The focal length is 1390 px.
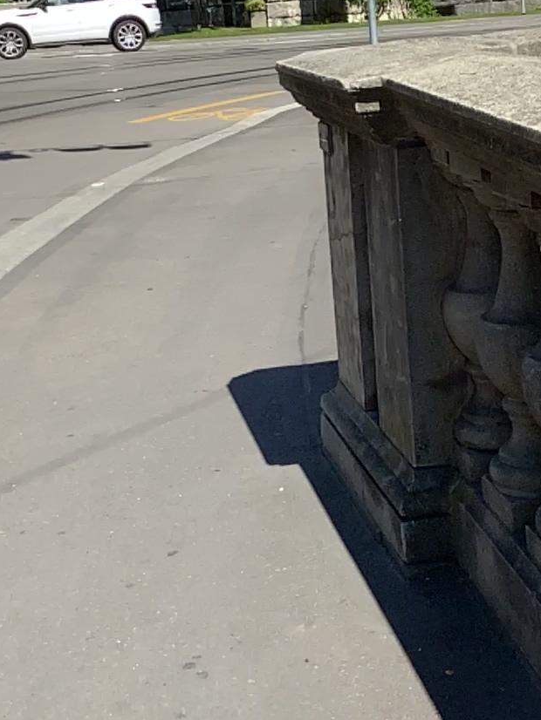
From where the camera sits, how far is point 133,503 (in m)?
3.53

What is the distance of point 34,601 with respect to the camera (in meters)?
3.05

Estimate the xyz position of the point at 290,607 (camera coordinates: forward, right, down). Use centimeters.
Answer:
(293, 4, 51)

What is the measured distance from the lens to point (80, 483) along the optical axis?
12.0 ft

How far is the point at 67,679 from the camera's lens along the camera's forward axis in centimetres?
273

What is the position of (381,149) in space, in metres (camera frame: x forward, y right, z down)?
(2.86, 0.23, -0.44)

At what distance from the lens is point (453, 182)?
2.52m

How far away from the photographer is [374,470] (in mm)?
3197

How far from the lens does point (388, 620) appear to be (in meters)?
2.83

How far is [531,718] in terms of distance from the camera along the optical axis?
242 centimetres

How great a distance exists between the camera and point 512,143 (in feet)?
7.06
